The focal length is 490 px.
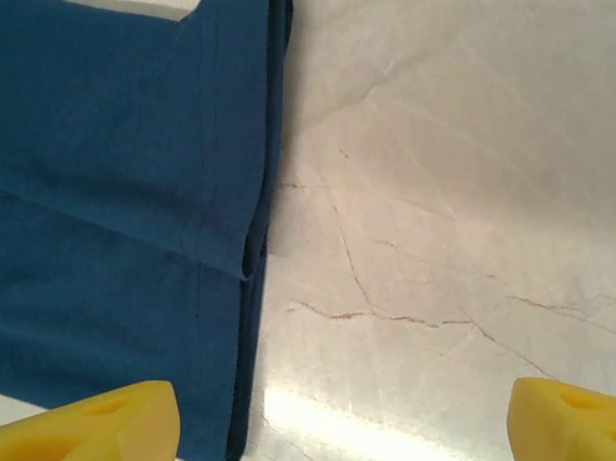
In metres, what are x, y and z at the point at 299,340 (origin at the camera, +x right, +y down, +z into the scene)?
(-0.003, 0.043, 0.193)

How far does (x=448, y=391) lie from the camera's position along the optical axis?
0.17 metres

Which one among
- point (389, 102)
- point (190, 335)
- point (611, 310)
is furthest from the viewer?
point (190, 335)

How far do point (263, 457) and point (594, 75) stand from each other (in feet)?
0.61

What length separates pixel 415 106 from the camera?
0.17 metres

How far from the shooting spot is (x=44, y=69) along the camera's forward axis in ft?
0.73

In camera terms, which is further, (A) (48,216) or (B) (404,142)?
(A) (48,216)

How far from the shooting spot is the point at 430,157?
0.559 ft

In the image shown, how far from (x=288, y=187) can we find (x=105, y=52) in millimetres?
101

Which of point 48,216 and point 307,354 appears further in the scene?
point 48,216

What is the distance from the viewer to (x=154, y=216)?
0.20 metres

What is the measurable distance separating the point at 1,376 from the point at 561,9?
0.28 m

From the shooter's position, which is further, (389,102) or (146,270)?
(146,270)

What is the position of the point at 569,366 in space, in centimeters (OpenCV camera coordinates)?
(8.6, 4.5, 15.7)

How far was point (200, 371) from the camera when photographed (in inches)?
8.04

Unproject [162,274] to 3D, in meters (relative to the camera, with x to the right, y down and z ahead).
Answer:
(-0.060, 0.018, 0.208)

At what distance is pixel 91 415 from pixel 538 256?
13.8cm

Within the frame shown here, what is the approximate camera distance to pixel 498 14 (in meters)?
0.16

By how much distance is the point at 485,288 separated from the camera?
16.6 cm

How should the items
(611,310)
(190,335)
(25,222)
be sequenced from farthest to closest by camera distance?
(25,222) > (190,335) > (611,310)

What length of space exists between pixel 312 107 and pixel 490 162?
69 millimetres

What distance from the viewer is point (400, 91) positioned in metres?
0.17

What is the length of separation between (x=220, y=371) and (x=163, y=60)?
5.04 inches
